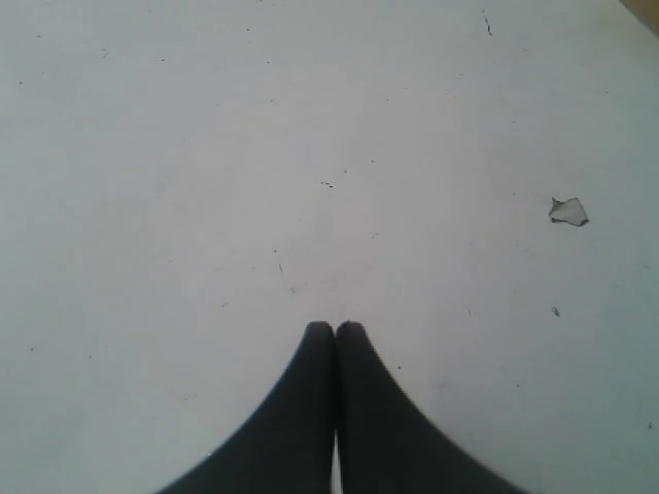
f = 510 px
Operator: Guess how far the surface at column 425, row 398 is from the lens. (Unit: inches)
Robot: 8.9 in.
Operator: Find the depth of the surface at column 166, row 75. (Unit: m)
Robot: 0.414 m.
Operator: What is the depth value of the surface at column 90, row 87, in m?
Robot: 0.408 m.
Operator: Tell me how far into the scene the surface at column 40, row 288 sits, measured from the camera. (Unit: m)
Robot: 0.279 m.
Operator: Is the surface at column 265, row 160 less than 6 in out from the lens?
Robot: No.
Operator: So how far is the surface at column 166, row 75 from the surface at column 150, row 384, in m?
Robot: 0.267 m.
